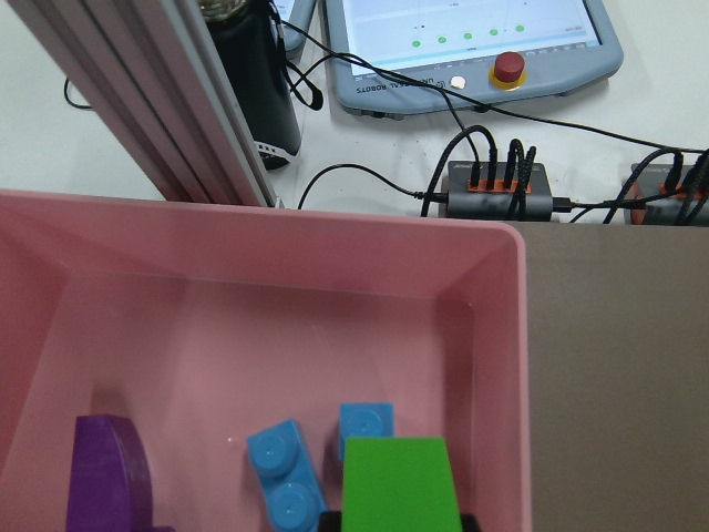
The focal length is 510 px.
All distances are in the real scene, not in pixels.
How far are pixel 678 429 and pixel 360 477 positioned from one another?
10.50 inches

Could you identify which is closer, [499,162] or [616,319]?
[616,319]

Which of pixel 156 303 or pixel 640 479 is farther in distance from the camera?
pixel 156 303

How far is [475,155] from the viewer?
1.529 ft

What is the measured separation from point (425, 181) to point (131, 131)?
0.319m

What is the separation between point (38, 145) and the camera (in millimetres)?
580

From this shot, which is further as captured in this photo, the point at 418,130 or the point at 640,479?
the point at 418,130

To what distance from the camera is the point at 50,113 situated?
1.961 ft

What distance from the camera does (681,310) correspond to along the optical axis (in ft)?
1.140

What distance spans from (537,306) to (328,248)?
15.5cm

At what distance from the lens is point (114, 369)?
0.356 m

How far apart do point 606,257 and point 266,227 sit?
0.794 ft

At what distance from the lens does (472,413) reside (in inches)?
12.91

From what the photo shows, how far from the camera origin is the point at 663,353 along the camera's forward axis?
0.337 m

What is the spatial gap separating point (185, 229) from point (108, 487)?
6.16 inches

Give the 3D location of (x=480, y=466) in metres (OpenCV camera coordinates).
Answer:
(0.073, 0.119, 0.302)

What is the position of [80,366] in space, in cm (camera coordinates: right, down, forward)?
(-19.3, 7.1, 35.8)

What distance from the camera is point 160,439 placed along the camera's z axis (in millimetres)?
336

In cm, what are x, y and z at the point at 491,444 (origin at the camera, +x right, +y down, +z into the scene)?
(7.4, 9.8, 27.9)

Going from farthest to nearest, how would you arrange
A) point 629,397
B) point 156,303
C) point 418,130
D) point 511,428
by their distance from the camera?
point 418,130, point 156,303, point 629,397, point 511,428

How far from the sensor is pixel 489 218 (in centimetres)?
47.7

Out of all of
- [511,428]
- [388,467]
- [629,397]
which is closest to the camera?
[388,467]

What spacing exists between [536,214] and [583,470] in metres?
0.233
